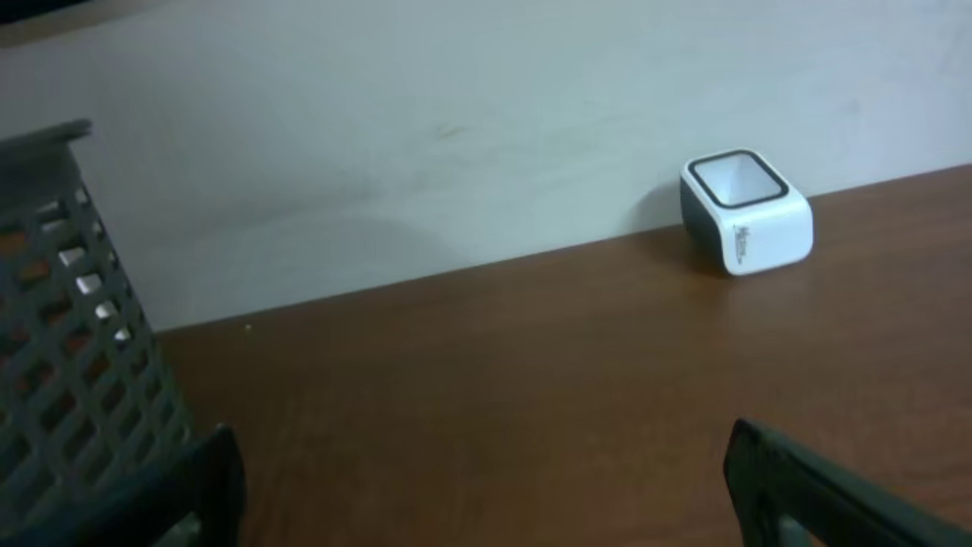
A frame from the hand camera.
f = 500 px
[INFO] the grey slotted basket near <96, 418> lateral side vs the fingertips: Left
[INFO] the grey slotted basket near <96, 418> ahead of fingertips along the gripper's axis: 6.4 in
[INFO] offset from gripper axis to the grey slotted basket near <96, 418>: 9.6 in left, 5.6 in down
